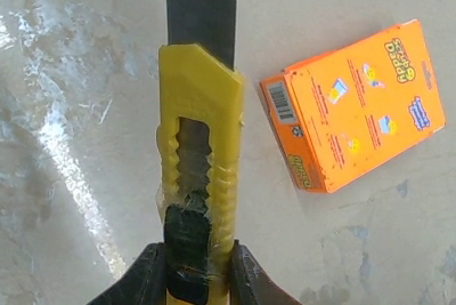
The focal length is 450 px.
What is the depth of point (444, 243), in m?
0.487
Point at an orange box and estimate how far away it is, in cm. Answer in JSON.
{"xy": [351, 106], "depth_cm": 36.9}
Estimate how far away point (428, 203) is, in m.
0.473
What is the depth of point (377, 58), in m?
0.379
